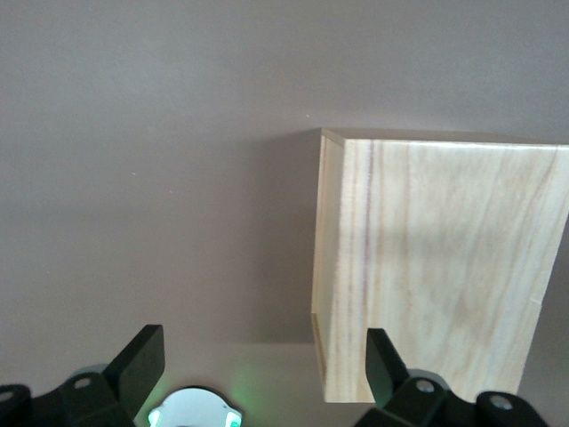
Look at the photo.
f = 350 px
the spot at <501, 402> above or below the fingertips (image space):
below
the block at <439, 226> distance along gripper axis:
223 millimeters
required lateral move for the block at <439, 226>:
right
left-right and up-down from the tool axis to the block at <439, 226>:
right by 180 millimeters, up by 33 millimeters
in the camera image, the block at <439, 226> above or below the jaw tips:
above
